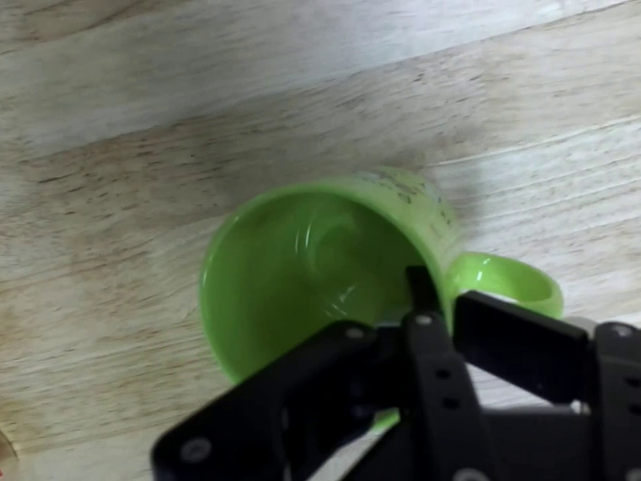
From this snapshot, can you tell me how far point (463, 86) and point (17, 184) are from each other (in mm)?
233

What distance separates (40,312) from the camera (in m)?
0.282

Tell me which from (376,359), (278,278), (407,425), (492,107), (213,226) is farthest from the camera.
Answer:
(213,226)

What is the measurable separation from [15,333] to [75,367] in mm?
38

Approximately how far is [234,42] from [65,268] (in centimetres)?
15.1

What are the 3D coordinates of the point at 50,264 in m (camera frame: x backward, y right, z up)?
(-0.275, -0.145, -0.013)

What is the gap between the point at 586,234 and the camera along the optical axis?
243 millimetres

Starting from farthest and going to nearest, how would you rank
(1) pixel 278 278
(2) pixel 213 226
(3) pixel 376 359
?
1. (2) pixel 213 226
2. (1) pixel 278 278
3. (3) pixel 376 359

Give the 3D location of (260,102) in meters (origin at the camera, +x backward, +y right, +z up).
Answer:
(-0.244, -0.029, 0.068)

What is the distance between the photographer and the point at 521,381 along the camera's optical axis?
10.0cm

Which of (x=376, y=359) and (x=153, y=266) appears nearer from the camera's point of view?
(x=376, y=359)

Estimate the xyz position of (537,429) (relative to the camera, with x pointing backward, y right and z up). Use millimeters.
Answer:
(-88, 40, -35)

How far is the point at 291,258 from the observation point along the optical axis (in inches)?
8.80

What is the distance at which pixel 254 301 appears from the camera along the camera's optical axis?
198 millimetres

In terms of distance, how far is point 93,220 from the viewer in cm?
26.7

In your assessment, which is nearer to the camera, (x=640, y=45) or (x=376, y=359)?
(x=376, y=359)

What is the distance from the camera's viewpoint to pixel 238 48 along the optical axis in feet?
0.786

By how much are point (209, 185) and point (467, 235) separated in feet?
0.444

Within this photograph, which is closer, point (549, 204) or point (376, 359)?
point (376, 359)

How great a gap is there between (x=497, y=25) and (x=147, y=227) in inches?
7.93

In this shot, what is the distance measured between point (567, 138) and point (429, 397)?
19.3cm

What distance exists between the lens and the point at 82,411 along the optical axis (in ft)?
0.966

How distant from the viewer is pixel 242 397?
0.323ft
